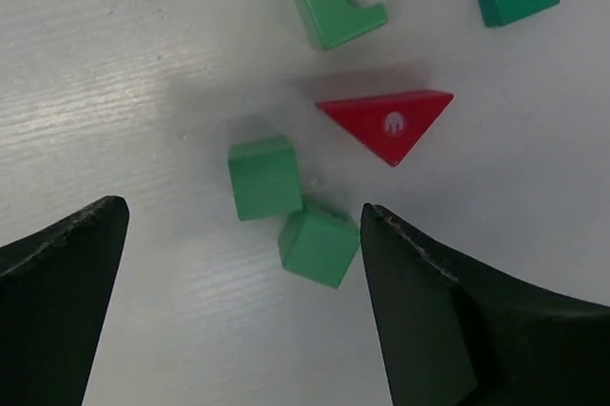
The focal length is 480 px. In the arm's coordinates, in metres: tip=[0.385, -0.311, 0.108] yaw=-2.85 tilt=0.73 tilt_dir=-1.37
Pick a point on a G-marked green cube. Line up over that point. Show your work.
G-marked green cube: at (263, 166)
Where the gripper would land: (236, 173)
Error right in the picture ≈ 0.012 m
Error up in the picture ≈ 0.004 m
Picture right, in the arm's axes = (cos(yaw), sin(yaw)) = (cos(-2.85), sin(-2.85)) = (-0.958, -0.287)
Picture up, in the arm's axes = (-sin(yaw), cos(yaw)) = (0.287, -0.958)
Move = error right * picture right + error up * picture up = 0.012 * (-0.958, -0.287) + 0.004 * (0.287, -0.958) = (-0.010, -0.007) m
New position = tip + move = (0.385, -0.311) + (-0.010, -0.007) = (0.375, -0.318) m
Length of the move = sqrt((-0.010)^2 + (-0.007)^2) = 0.012 m
Lined up to begin with (within 0.02 m)? 0.012 < 0.02, so yes
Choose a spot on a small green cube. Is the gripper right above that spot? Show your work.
Small green cube: at (320, 238)
Where the gripper would land: (236, 173)
Error right in the picture ≈ 0.038 m
Error up in the picture ≈ -0.031 m
Picture right, in the arm's axes = (cos(yaw), sin(yaw)) = (cos(-2.85), sin(-2.85)) = (-0.958, -0.287)
Picture up, in the arm's axes = (-sin(yaw), cos(yaw)) = (0.287, -0.958)
Move = error right * picture right + error up * picture up = 0.038 * (-0.958, -0.287) + (-0.031) * (0.287, -0.958) = (-0.045, 0.019) m
New position = tip + move = (0.385, -0.311) + (-0.045, 0.019) = (0.340, -0.292) m
Length of the move = sqrt((-0.045)^2 + 0.019^2) = 0.049 m
Lined up (within 0.02 m)? 0.049 >= 0.02, so no
